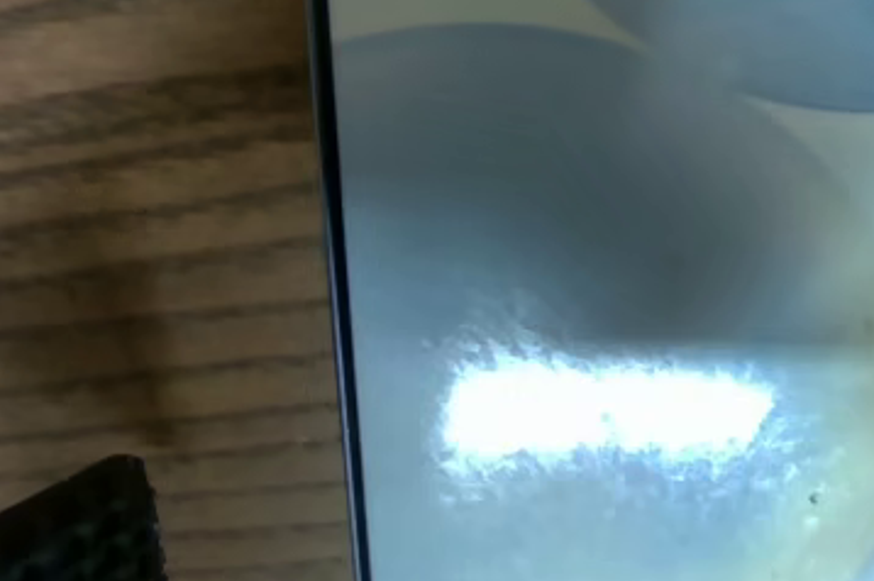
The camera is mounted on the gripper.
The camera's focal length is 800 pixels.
1. Align with the phone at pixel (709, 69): left or right?
right
2. How much up or down, in gripper terms, separates the jaws' aim from the phone in centimeters? A rough figure will do. Count down as positive.
-5
